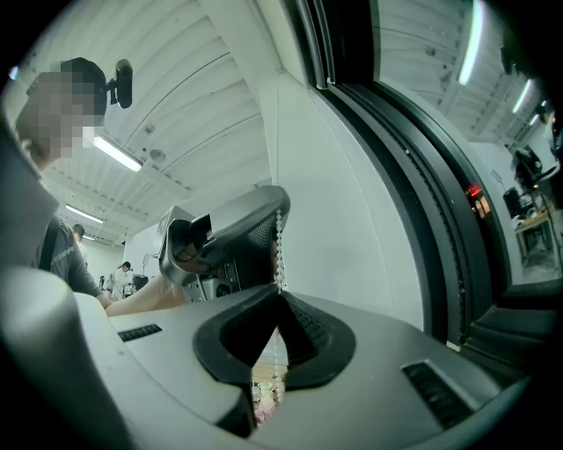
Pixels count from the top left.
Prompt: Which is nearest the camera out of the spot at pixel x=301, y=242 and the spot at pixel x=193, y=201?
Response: the spot at pixel x=301, y=242

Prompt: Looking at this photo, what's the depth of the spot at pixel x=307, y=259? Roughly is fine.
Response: approx. 9 inches

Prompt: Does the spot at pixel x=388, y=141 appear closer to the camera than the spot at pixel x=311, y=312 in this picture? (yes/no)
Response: no

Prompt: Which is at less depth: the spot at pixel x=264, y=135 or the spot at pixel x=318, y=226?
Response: the spot at pixel x=318, y=226

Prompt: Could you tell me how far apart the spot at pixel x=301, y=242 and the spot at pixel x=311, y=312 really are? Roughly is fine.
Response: approx. 7 inches

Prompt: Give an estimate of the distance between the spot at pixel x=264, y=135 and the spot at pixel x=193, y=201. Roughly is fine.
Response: approx. 64 inches

